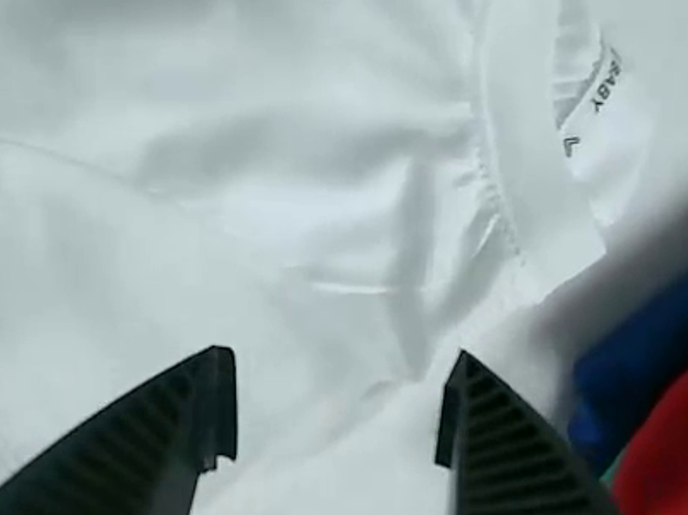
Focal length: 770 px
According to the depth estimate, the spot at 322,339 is 0.221 m from the camera.
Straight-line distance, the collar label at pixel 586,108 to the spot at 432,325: 0.075 m.
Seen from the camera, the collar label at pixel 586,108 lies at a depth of 0.224 m.
